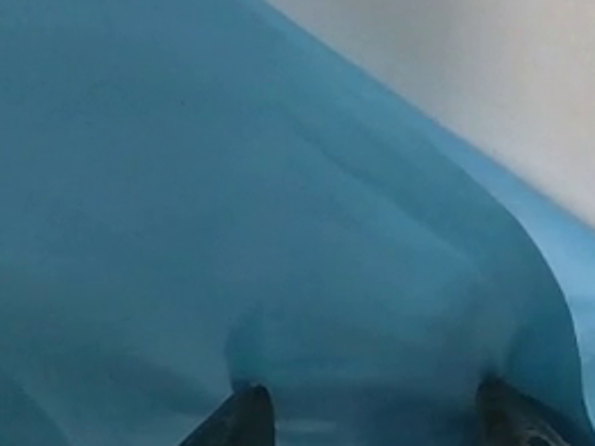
Report the depth value at the spot at 67,62.
13.7 centimetres
Camera-to-spot at 433,138 range?
13.1 centimetres
Measure the straight-line distance from the spot at 181,190 to the spot at 495,289.
4.6 centimetres
What depth does the camera see the spot at 181,190 at?
14.0 centimetres
Are the camera and the spot at 541,179 separated by more than 6 centimetres? Write 1 for yes and 0 for no.
1
I'm checking: the spot at 401,140 further than 30 centimetres from the camera? Write 1 for yes and 0 for no.
0
Depth of the spot at 149,319 from the viewer?
14.9 centimetres
